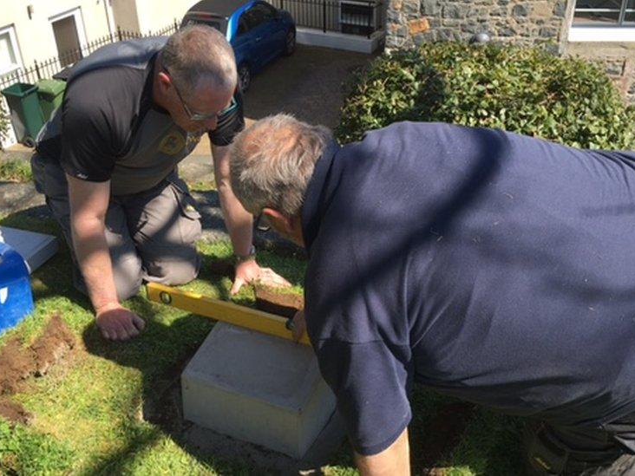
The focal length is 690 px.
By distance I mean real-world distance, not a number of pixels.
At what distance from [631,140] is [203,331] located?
140 inches

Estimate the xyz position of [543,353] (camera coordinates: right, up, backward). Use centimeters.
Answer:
(62, -32, -192)

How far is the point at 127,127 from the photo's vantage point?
3.00 meters

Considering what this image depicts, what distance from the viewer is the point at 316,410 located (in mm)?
2793

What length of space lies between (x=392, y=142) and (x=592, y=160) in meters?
0.61

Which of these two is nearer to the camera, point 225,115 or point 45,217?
point 225,115

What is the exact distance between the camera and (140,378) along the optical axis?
3.15 m

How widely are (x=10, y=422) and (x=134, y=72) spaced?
5.12 feet

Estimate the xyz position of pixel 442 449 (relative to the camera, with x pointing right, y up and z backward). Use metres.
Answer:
(0.51, -0.86, -2.84)

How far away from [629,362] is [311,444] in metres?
1.35

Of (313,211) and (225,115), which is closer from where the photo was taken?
(313,211)

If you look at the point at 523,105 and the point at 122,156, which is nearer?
the point at 122,156

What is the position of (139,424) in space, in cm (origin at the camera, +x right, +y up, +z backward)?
(-76, -80, -291)

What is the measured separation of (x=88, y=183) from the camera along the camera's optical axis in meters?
2.98

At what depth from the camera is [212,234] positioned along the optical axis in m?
4.33

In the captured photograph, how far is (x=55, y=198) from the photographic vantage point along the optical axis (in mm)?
3524

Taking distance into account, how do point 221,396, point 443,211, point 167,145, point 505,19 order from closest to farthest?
point 443,211, point 221,396, point 167,145, point 505,19

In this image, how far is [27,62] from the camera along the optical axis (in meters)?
11.8

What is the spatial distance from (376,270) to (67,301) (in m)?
2.31

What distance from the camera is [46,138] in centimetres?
342

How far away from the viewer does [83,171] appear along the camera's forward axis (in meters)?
2.95

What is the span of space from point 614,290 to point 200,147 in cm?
919

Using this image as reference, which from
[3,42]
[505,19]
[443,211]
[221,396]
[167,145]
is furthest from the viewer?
[3,42]
